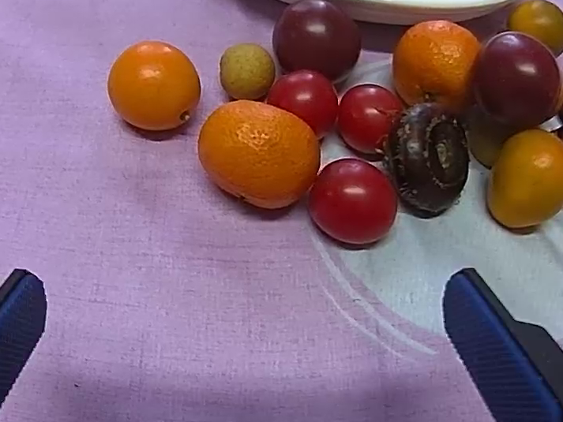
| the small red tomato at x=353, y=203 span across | 3 cm |
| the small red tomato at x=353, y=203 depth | 16 cm |
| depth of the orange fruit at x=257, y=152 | 16 cm |
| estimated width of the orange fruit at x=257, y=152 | 4 cm |
